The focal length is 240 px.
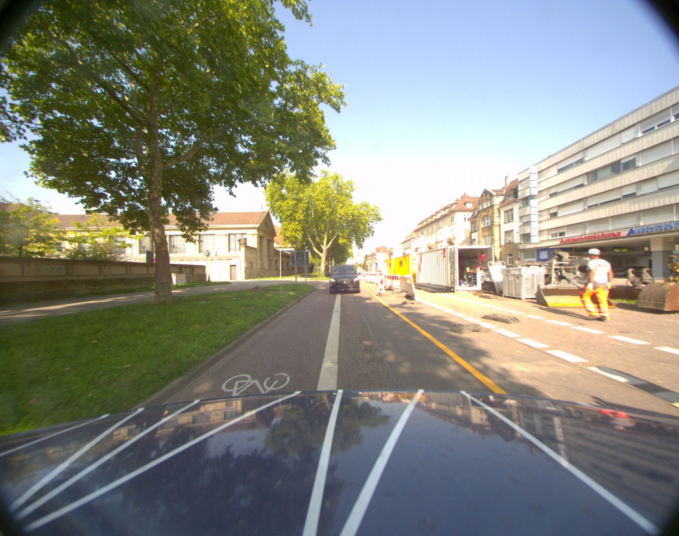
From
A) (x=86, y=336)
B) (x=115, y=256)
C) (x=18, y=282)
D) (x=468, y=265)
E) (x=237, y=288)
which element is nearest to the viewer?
(x=86, y=336)

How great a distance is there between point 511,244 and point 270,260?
4105cm

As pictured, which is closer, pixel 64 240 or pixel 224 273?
pixel 64 240

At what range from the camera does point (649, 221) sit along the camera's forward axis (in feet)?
71.7

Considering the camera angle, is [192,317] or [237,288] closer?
[192,317]

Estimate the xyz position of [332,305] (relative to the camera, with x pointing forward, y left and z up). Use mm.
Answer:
(10942, 394, -1597)

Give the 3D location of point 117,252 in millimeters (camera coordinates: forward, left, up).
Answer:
(19218, 17981, 1460)

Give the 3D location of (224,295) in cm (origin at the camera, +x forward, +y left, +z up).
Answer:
(1337, 653, -136)

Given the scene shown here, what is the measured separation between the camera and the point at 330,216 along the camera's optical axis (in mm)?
39777

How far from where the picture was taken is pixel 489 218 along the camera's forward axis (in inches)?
1825

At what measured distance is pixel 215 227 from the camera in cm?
3493

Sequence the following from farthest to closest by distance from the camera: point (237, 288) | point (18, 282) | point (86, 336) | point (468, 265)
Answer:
point (237, 288), point (468, 265), point (18, 282), point (86, 336)

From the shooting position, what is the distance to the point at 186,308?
8890mm

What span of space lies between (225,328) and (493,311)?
8.34 m

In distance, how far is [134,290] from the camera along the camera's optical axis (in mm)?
14043

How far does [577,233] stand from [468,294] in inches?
1054

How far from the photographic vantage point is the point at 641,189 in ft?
73.2

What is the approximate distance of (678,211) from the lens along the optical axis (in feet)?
65.4

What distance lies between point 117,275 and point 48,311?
19.2 ft

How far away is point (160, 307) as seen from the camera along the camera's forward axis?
8632 mm

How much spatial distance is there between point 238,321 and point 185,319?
141 centimetres

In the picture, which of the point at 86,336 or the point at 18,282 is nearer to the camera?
the point at 86,336

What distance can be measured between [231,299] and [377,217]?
3424 cm
